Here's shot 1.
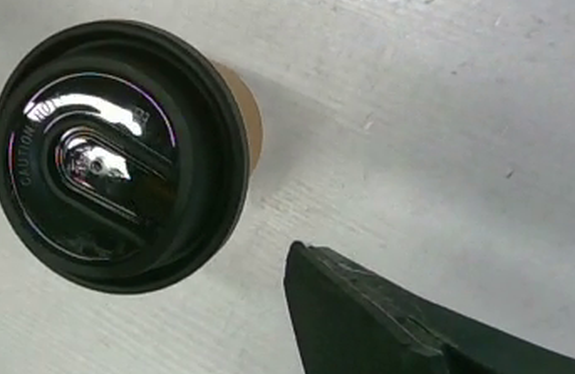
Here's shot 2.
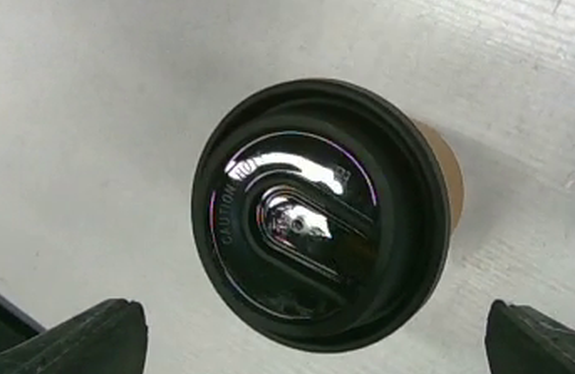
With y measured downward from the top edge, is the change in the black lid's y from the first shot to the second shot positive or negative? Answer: positive
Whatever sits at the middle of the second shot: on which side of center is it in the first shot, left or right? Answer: left
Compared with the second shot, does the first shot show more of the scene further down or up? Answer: down
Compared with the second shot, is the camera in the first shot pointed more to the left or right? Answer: right
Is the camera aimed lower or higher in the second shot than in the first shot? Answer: higher
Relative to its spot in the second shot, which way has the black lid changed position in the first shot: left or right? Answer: left
